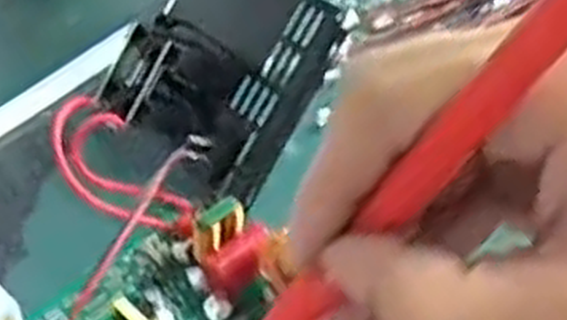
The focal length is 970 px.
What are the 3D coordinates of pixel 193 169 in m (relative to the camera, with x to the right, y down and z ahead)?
(-0.037, 0.004, 0.400)

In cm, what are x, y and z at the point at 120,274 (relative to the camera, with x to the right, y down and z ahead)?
(-6.4, 4.5, 37.5)

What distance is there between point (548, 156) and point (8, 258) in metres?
0.257

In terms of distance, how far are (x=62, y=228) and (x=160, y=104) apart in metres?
0.066

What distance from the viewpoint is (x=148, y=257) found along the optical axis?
0.381 m

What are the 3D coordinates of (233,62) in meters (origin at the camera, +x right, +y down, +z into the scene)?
(-0.021, -0.041, 0.408)

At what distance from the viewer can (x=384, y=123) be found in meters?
0.202

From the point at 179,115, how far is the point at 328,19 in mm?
75

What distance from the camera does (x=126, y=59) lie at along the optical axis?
0.396m

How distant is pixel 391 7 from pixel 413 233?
0.282 m

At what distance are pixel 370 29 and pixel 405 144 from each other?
0.297 m

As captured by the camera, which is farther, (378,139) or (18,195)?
(18,195)

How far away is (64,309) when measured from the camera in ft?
1.196

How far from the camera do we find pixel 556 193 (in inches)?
7.75

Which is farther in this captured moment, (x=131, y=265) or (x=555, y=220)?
(x=131, y=265)

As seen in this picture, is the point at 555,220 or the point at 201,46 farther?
the point at 201,46

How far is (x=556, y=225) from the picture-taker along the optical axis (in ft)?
0.650

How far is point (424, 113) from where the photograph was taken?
0.198 metres

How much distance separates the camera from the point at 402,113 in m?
0.200

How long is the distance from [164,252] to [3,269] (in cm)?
6.6

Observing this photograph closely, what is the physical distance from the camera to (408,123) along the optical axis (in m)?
0.200
